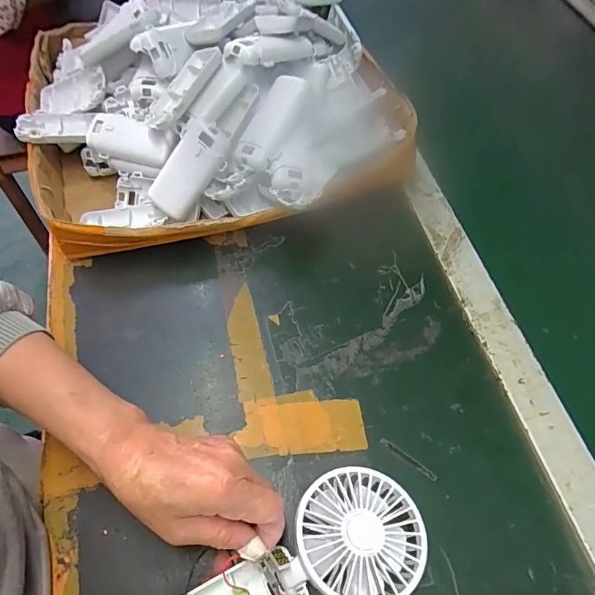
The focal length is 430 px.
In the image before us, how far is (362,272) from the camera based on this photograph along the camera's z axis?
463 mm

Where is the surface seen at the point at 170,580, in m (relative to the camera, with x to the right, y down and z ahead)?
(-0.093, 0.208, 0.296)

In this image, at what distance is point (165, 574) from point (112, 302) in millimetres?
255

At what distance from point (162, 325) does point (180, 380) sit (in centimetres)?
6.3

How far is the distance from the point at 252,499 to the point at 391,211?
350 mm

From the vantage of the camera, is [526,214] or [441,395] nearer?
[441,395]

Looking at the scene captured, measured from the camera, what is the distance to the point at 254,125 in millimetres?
433

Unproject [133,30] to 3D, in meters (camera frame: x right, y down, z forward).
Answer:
(-0.171, -0.274, 0.463)

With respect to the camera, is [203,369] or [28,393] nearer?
[28,393]

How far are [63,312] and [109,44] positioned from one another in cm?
28.6

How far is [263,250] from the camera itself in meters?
0.47

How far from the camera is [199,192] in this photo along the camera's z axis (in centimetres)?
44.0

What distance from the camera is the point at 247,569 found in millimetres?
286

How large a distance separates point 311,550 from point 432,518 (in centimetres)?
11.3

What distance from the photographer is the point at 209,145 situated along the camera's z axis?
421mm

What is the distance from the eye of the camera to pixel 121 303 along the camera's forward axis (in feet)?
1.41

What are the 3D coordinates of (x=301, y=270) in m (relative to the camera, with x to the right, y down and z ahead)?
(0.003, -0.027, 0.460)

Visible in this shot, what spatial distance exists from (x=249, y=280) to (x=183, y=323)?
8.3cm

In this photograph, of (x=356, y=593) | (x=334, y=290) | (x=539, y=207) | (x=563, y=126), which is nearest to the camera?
(x=356, y=593)

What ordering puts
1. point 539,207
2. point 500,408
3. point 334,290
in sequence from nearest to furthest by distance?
point 500,408, point 334,290, point 539,207

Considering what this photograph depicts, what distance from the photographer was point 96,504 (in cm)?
32.0

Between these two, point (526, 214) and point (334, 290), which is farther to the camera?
point (526, 214)

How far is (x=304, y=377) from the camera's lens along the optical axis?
0.39 metres
